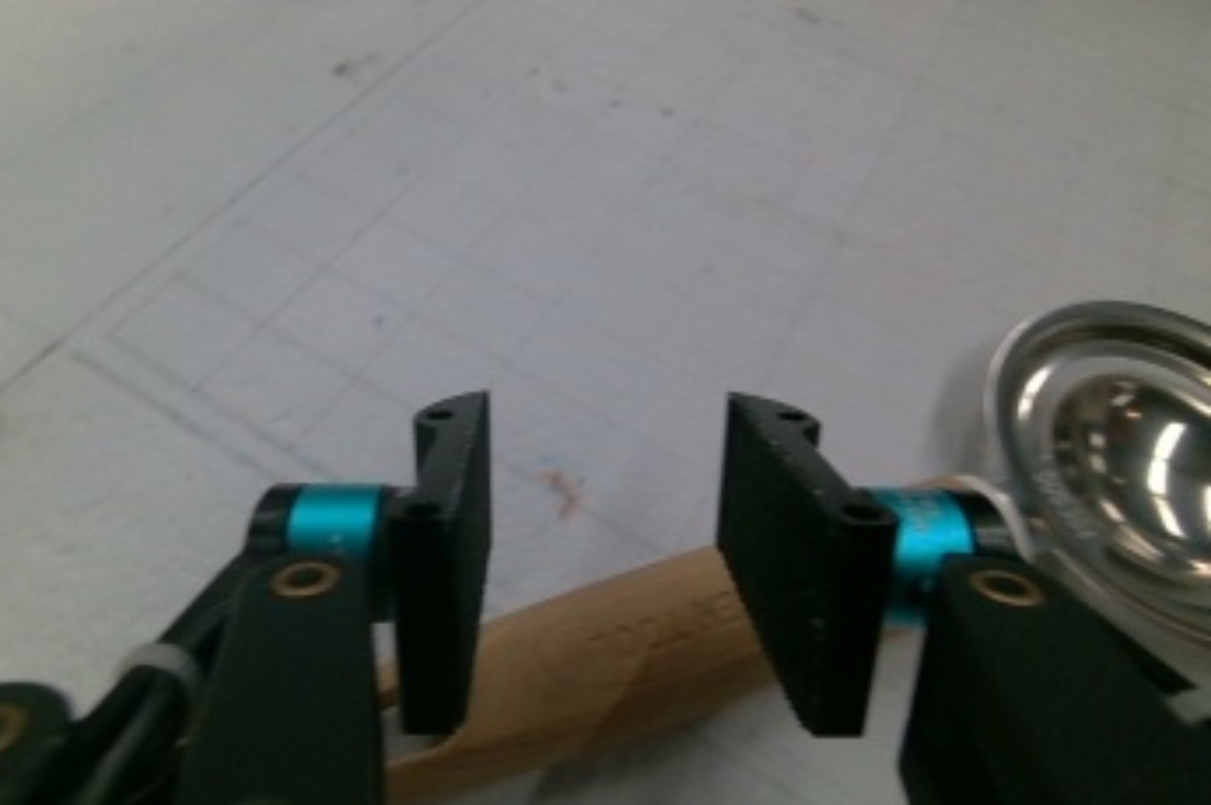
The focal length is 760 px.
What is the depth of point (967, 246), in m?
0.19
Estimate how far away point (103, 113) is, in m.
0.19
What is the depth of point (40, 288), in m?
0.16
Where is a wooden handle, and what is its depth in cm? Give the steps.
Location: (631, 656)
Opposite edges: (536, 606), (586, 755)
Apparent span = sqrt((586 - 536)^2 + (755 - 606)^2) = 157 px
True span: about 2.4 cm
Depth = focal length * true span / apparent span = 760 * 2.4 / 157 = 11.6 cm
